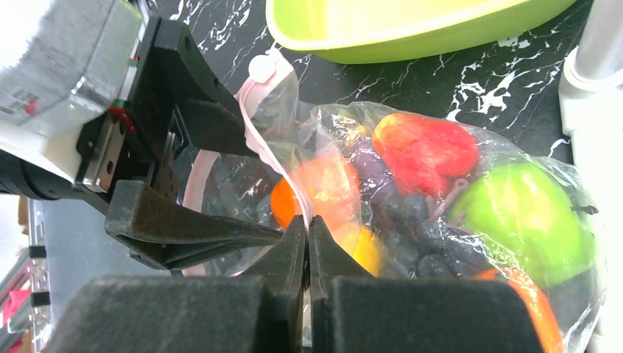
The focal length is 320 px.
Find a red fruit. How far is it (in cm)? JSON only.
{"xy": [427, 148], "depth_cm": 20.3}
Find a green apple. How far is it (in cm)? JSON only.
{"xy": [513, 206], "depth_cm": 17.1}
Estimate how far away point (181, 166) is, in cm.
47.9
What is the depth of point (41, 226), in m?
0.732
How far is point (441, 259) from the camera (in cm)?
18.7
